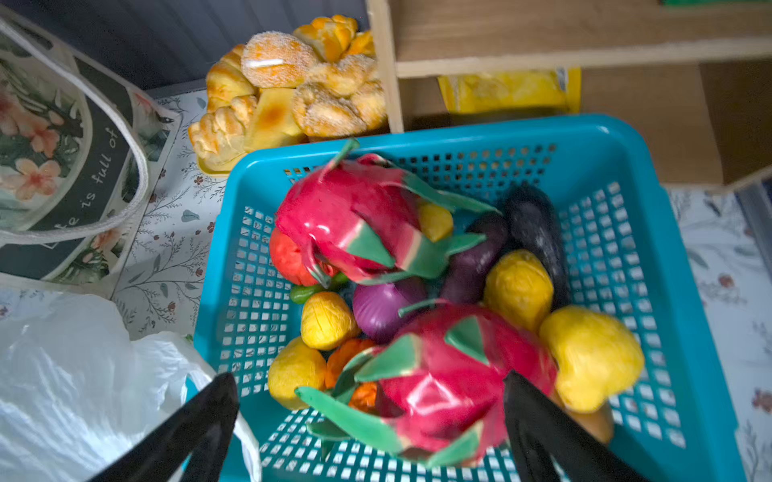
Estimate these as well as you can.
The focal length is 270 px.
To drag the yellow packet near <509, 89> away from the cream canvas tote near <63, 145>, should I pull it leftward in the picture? no
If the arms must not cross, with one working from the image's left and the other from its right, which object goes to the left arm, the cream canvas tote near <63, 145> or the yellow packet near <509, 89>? the cream canvas tote
